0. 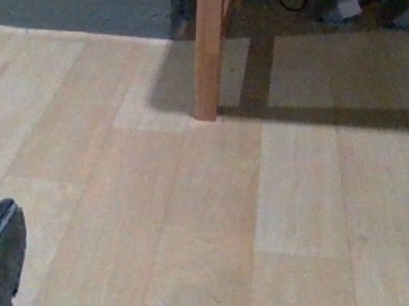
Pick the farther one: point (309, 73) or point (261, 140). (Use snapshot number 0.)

I think point (309, 73).

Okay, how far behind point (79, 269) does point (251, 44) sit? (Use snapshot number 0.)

Point (251, 44) sits 47.2 cm further back.

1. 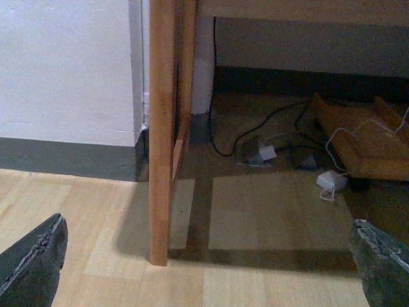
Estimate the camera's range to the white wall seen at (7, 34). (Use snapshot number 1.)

74.7 cm, roughly.

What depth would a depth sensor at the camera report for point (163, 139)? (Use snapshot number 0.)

99.2 cm.

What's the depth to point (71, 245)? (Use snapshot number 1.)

That's 74.6 cm.

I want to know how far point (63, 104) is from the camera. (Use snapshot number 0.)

That's 106.1 cm.

